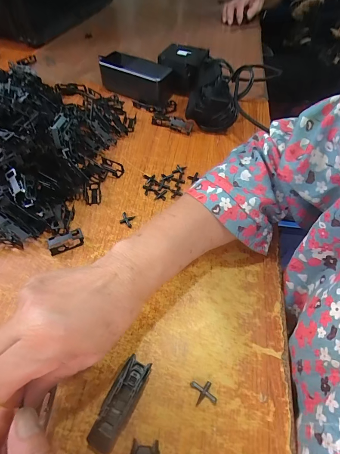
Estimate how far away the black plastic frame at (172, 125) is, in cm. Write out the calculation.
Opposite edges: (152, 116), (192, 128)
Actual size ≈ 6.9 cm
Size in pixels = √((192 − 152)² + (128 − 116)²) = 42 px
Focal length ≈ 280 px
Distance from the camera = focal length × actual size / size in pixels = 280 × 6.9 / 42 = 46.0 cm
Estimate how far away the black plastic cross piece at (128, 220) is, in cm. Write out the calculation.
Opposite edges: (119, 220), (132, 225)
Actual size ≈ 1.7 cm
Size in pixels = √((132 − 119)² + (225 − 220)²) = 14 px
Distance from the camera = focal length × actual size / size in pixels = 280 × 1.7 / 14 = 34.0 cm
